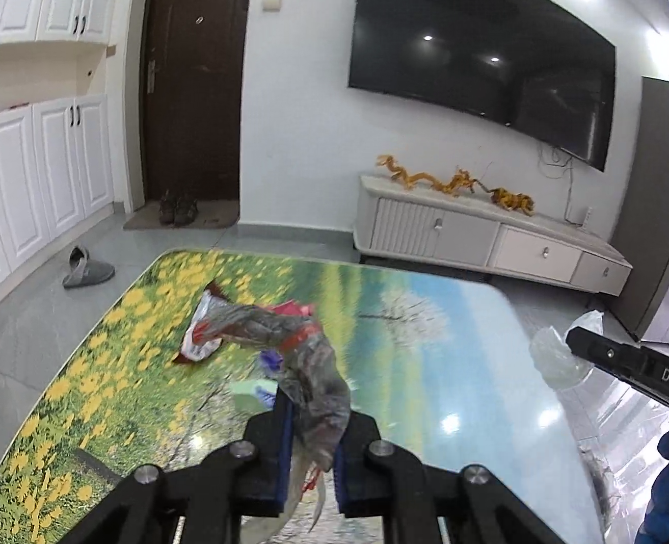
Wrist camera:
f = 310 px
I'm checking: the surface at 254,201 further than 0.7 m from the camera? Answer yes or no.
Yes
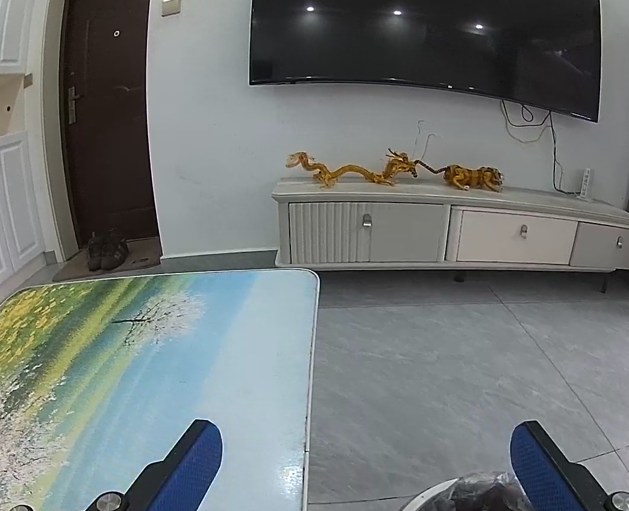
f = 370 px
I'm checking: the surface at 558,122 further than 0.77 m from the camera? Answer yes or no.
Yes
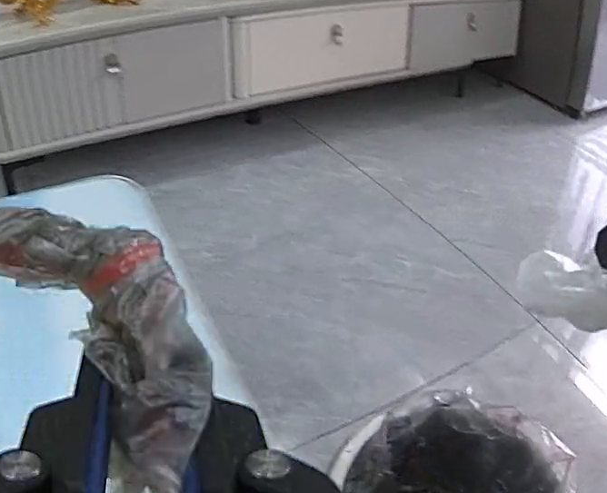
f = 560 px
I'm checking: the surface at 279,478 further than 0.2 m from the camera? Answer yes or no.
No
